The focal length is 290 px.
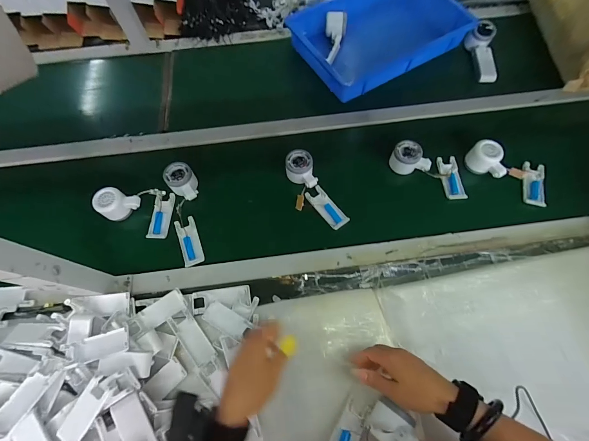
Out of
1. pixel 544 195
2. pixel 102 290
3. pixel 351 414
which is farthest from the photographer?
pixel 544 195

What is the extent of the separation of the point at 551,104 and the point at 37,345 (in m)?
1.180

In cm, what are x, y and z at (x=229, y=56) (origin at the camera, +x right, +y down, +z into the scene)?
(-18.3, -46.0, 80.5)

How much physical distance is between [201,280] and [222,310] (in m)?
0.093

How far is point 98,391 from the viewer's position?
1.406ft

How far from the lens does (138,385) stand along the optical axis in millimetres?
454

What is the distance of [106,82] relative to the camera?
3.151ft

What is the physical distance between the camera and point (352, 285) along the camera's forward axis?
21.67 inches

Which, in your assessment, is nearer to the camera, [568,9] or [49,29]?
[568,9]

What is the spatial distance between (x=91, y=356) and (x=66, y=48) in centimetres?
88.7

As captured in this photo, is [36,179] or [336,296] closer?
[336,296]

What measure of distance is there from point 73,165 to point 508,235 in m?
1.235

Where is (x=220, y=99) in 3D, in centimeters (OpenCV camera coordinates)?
(-21.2, -34.7, 81.8)

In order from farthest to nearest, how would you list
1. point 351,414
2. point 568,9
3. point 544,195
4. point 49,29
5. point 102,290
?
point 49,29 → point 568,9 → point 544,195 → point 102,290 → point 351,414

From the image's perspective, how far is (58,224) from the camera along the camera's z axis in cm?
98.6

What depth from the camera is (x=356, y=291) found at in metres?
0.545

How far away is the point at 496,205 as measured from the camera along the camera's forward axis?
2.035 feet

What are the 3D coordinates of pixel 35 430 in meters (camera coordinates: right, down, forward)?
(-0.384, 0.313, 0.426)

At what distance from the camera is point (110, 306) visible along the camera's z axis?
1.715 feet

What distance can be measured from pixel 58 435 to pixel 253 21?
1038 millimetres

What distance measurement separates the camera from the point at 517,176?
2.048 ft

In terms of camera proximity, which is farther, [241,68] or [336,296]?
[241,68]

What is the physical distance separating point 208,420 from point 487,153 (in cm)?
68.1
